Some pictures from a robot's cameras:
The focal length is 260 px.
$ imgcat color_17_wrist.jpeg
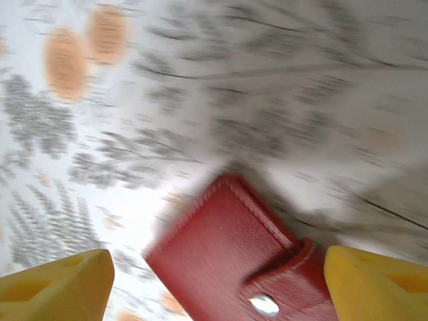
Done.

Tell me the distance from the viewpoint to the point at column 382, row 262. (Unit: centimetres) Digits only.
7.6
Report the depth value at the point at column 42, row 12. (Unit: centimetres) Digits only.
15.9
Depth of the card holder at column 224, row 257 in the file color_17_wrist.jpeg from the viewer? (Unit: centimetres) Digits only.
11.8
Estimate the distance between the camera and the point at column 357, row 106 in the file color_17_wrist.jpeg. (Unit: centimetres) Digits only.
9.2
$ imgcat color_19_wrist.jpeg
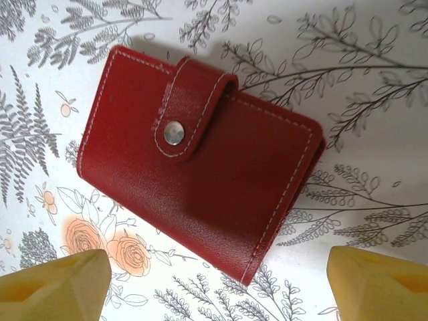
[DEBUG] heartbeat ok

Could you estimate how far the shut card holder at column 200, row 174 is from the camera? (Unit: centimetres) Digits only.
10.7
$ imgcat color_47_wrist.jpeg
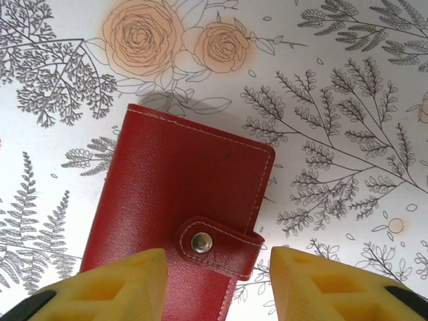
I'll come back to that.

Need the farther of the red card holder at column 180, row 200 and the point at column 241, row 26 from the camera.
point at column 241, row 26
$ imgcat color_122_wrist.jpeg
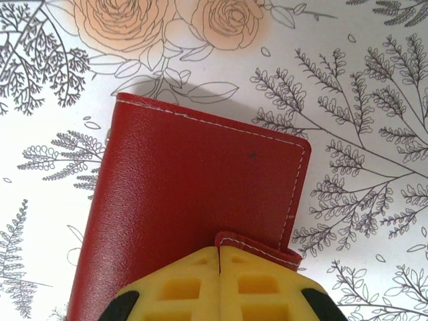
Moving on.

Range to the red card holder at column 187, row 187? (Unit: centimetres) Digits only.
9.1
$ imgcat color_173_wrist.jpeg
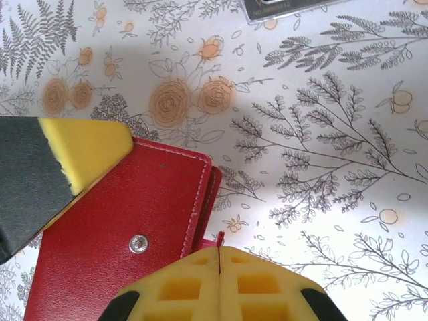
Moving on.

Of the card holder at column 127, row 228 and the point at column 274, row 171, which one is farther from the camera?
point at column 274, row 171
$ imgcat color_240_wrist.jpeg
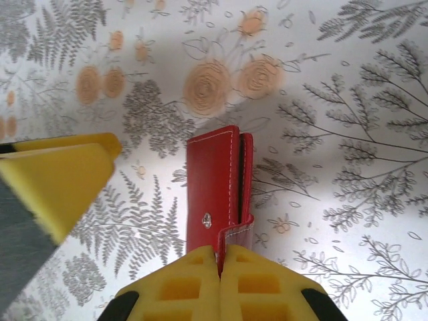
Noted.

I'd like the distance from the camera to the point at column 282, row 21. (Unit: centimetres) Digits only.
16.5
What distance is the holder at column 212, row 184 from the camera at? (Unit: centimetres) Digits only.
14.8
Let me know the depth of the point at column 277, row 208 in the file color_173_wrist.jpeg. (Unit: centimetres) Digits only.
17.6
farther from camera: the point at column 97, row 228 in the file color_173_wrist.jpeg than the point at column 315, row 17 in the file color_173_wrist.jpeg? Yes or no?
no
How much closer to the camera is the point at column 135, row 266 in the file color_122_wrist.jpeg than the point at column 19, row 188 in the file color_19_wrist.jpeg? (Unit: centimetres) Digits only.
10.5
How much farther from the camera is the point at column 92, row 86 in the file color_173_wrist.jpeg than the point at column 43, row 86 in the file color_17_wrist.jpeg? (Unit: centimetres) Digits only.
7.8
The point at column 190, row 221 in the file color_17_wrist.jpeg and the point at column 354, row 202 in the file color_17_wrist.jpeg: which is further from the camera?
point at column 190, row 221 in the file color_17_wrist.jpeg
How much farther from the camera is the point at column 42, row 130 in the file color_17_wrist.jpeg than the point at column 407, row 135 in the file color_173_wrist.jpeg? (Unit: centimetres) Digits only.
4.0
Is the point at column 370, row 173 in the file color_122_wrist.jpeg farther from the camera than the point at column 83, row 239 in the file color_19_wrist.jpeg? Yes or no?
no
